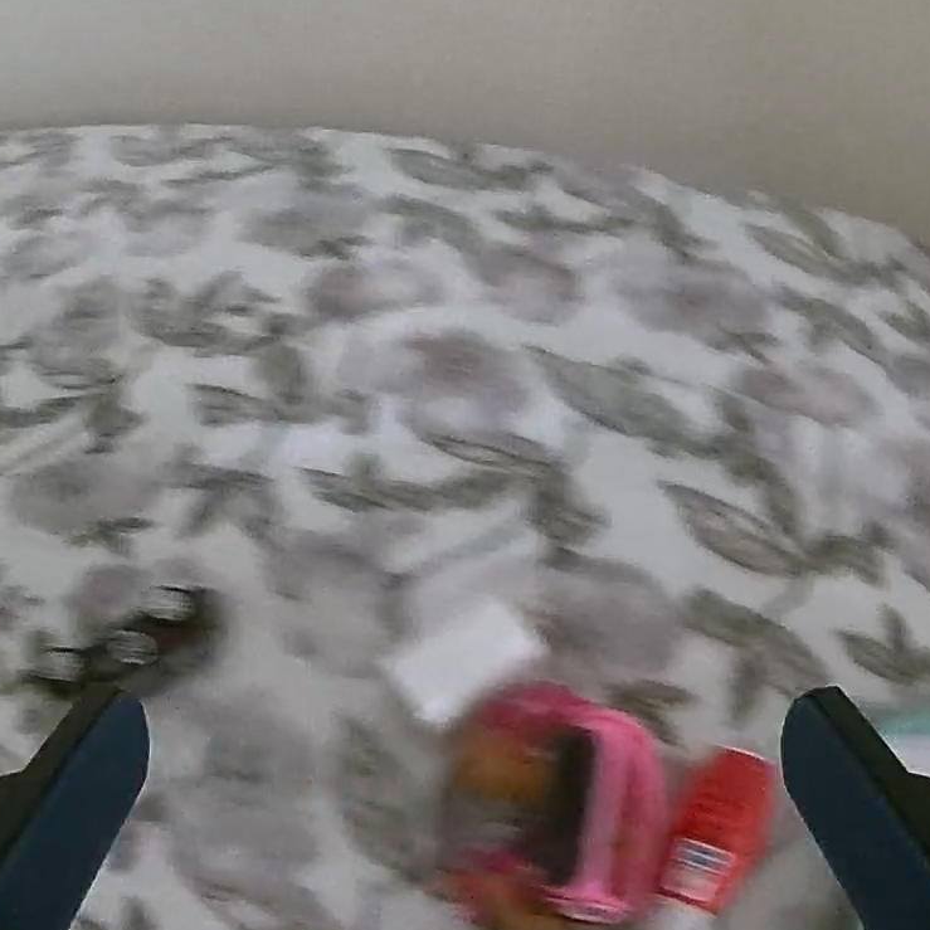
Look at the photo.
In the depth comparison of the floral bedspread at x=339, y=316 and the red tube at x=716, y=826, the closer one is the red tube.
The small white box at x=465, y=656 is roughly 1.0 in across.
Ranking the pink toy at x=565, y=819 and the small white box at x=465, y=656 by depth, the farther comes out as the small white box.
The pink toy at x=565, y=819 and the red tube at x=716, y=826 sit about 2.1 in from each other.
